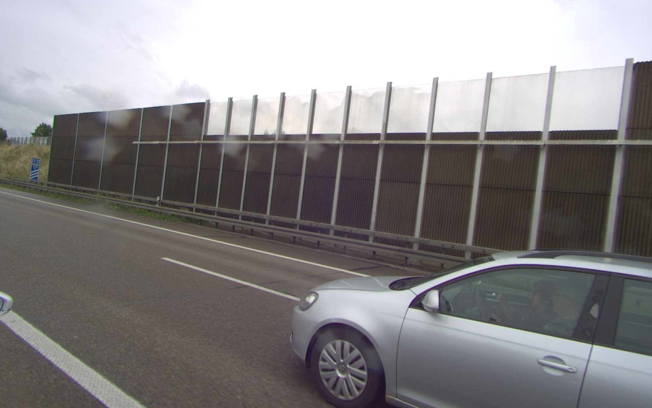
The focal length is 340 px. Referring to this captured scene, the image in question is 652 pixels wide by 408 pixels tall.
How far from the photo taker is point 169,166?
22.3m

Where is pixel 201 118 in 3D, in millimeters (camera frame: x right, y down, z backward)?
(-7827, -5646, -20849)

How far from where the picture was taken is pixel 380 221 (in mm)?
14383

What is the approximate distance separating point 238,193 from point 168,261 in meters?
11.5

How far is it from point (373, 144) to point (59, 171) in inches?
1233

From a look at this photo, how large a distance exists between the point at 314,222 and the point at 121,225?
8.18m

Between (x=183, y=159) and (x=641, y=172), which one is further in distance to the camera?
(x=183, y=159)

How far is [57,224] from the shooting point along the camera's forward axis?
11.4m

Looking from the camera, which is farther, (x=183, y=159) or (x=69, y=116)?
(x=69, y=116)

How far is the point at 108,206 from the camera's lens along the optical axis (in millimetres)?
23788

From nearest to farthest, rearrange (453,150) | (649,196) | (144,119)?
(649,196) < (453,150) < (144,119)

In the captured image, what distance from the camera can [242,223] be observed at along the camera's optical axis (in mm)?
16761

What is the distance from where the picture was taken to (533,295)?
10.7ft

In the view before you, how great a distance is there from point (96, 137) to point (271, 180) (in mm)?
19346

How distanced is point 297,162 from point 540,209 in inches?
412

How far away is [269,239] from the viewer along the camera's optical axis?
16087 mm

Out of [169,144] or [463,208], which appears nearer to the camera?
[463,208]

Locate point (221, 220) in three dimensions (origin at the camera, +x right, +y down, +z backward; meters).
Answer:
(-5.52, 0.38, -17.52)

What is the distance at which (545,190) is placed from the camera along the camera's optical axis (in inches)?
452

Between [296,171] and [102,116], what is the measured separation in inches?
806

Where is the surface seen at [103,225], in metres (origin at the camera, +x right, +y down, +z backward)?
(-8.74, 0.46, -13.06)

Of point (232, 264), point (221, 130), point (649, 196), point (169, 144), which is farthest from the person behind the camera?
point (169, 144)

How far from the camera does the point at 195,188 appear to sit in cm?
2088
